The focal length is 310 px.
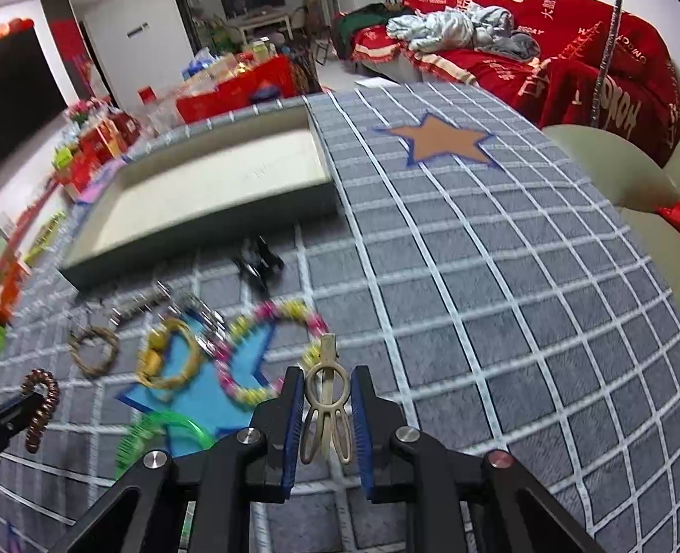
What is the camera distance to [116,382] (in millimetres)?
172

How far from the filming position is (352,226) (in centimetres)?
23.7

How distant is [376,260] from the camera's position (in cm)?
21.3

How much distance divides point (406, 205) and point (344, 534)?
9.19 inches

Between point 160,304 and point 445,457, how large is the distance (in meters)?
0.23

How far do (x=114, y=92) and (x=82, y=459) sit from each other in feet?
17.02

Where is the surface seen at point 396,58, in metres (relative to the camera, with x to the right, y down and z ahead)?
(0.340, -1.278, 1.451)

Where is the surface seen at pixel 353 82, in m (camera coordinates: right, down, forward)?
(0.130, -1.618, 2.200)

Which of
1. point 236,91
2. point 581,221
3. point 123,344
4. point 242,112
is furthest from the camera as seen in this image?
point 236,91

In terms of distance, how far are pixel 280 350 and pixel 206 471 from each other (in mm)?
123

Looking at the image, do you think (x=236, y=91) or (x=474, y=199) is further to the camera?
(x=236, y=91)

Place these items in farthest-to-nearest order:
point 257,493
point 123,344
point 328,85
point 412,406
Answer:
point 328,85
point 123,344
point 412,406
point 257,493

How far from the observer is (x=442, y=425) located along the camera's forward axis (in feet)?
0.46

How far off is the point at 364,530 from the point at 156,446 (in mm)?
130

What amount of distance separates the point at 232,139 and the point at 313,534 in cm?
42.0

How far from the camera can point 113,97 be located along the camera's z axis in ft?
10.14

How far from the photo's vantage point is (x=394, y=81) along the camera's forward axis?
5.560ft

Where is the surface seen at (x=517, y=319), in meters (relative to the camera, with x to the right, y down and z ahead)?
(0.113, 0.025, 0.171)

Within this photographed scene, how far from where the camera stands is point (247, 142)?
0.36 metres

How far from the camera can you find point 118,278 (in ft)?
0.79

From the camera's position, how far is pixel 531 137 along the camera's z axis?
1.055 feet

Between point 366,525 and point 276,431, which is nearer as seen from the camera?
point 276,431

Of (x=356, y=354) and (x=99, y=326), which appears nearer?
(x=356, y=354)
